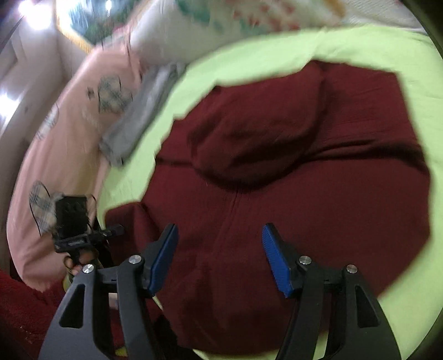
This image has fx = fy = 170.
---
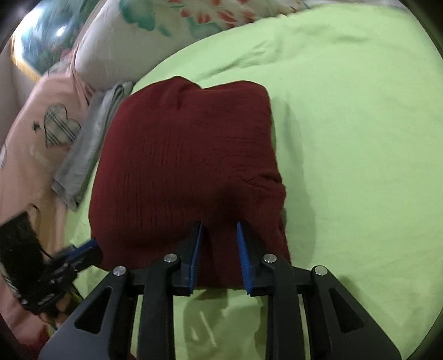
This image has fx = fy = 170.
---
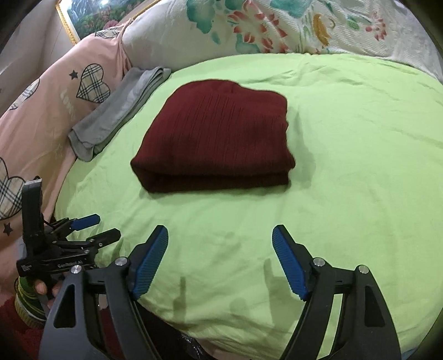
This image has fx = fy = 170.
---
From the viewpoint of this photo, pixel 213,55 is 523 millimeters away.
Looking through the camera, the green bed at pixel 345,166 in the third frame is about 163 millimeters away.
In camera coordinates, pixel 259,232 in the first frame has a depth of 168 millimeters.
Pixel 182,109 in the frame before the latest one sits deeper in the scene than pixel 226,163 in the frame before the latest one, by 43 millimeters.
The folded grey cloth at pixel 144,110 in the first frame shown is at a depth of 599 millimeters.
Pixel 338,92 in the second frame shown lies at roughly 127 millimeters from the camera.
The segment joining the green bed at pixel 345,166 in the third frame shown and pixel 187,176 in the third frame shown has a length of 210 millimeters.
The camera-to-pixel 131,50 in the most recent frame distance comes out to 561 millimeters.
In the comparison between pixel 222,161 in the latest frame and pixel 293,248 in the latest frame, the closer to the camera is pixel 293,248 in the latest frame.
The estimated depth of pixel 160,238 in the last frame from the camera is 106 millimeters.
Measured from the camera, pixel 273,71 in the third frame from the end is 296 millimeters away.
